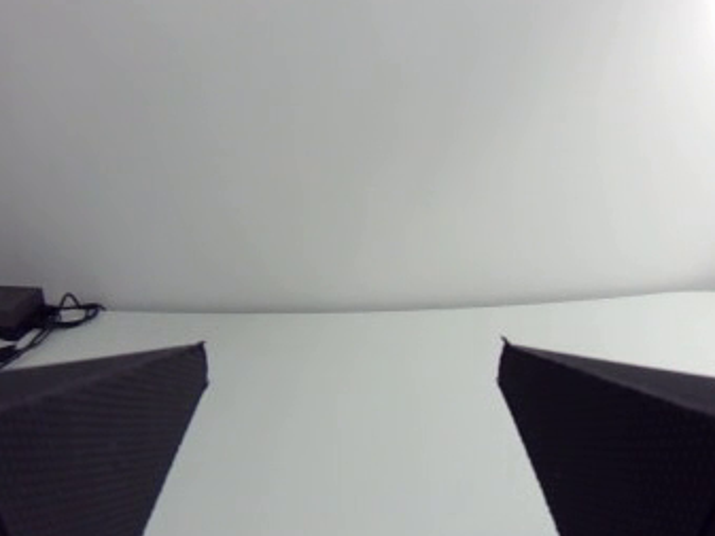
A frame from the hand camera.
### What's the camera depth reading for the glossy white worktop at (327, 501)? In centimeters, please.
It's roughly 40.7 centimeters from the lens.

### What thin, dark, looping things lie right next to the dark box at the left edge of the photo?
black cables

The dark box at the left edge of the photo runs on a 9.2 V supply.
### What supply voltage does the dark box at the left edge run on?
9.2 V

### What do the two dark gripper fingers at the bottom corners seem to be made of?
They seem to be made of black plastic or rubber.

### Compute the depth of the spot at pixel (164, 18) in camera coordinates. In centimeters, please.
Close to 63.3 centimeters.

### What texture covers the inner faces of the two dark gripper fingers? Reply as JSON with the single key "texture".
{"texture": "fine ridges"}

